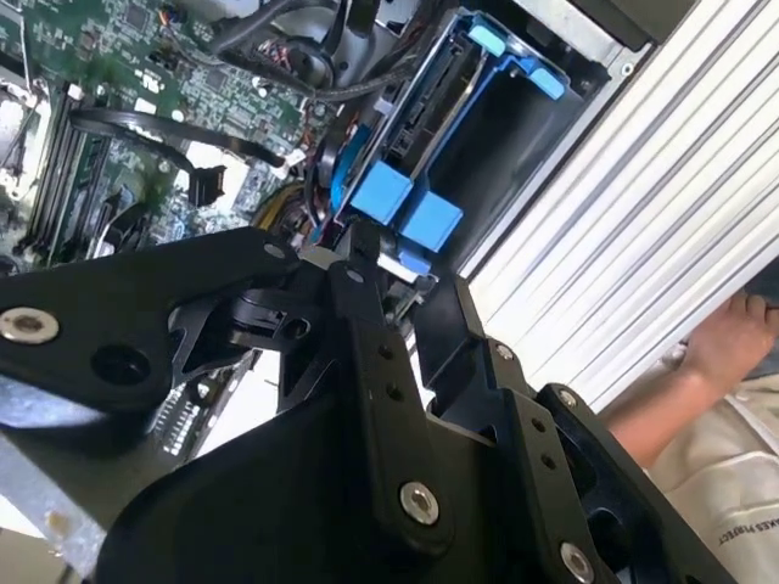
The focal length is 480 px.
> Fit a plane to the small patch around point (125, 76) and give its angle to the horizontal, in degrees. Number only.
2
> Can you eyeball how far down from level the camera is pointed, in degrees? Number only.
59
